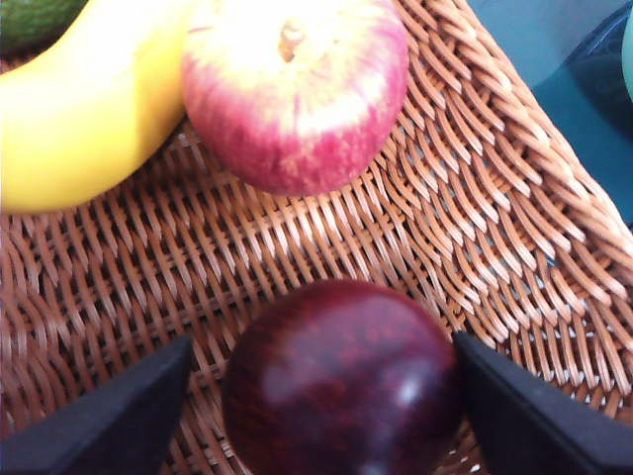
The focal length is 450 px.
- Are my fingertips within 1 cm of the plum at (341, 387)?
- Nope.
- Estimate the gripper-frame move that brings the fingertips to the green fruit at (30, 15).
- 9.7 cm to the left / 8.8 cm up / 5.8 cm forward.
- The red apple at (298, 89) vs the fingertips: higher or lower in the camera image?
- Higher.
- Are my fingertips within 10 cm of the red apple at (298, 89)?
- Yep.
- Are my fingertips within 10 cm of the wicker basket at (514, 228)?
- Yep.
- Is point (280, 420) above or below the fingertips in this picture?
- Below.
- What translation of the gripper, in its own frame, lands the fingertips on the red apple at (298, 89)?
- 0.8 cm to the left / 6.6 cm up / 1.8 cm forward.
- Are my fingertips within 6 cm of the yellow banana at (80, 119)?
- Nope.
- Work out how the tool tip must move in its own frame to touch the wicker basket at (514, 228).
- 6.1 cm to the right / 2.2 cm up / 3.4 cm forward.
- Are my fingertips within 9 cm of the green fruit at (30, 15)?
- Nope.
